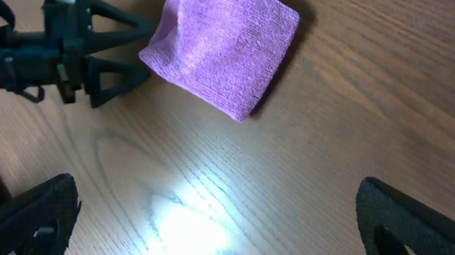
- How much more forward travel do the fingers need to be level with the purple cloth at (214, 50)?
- 22.4cm
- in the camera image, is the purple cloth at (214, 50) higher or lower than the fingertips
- higher
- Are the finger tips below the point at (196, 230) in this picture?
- no
